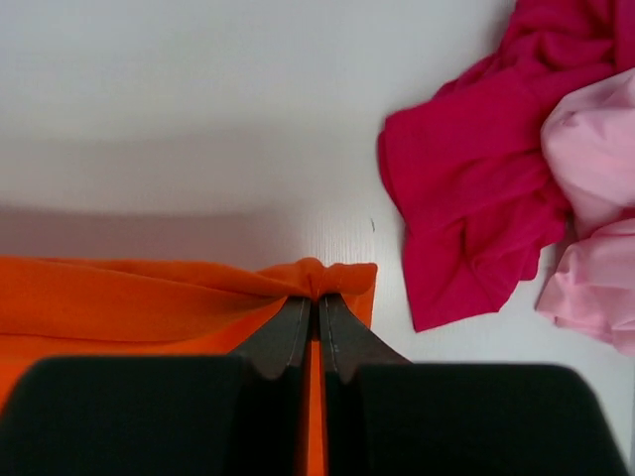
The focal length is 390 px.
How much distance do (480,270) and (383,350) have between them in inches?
12.08

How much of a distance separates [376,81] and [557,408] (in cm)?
37.2

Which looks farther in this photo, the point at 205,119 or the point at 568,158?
the point at 205,119

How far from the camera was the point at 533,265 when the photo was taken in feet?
1.185

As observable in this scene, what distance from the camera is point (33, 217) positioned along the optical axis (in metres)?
0.334

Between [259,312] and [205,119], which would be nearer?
[259,312]

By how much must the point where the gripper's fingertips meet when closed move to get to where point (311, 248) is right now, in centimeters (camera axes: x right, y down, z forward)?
(-0.6, -1.3, 21.4)

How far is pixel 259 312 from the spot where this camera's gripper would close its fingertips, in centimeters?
2.9

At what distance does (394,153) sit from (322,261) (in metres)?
0.119

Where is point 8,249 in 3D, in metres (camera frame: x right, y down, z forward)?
(-0.270, 0.005, 0.333)

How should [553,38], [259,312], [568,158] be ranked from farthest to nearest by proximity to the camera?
[553,38]
[568,158]
[259,312]

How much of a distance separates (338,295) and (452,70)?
1.076ft

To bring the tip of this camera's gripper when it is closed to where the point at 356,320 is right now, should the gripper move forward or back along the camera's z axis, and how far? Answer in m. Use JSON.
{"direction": "back", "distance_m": 0.047}

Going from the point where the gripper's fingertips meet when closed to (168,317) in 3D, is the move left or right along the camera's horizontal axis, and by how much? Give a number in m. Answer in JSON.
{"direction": "left", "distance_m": 0.073}

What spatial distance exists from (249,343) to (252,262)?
0.900ft

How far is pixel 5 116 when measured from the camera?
328 mm

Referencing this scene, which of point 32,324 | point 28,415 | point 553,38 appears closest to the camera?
point 28,415

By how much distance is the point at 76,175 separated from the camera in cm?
33.6

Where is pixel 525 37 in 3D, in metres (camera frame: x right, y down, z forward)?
(0.180, -0.180, 0.334)

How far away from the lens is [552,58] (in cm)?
32.7

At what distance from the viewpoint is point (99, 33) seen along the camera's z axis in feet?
1.092

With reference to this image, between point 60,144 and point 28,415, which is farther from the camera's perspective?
point 60,144

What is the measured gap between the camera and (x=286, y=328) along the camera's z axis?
0.317 feet

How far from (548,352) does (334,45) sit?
374 millimetres

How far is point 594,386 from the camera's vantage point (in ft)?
1.334

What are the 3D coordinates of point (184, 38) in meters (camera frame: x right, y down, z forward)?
(-0.120, -0.182, 0.341)

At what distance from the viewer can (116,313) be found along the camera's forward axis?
0.204 metres
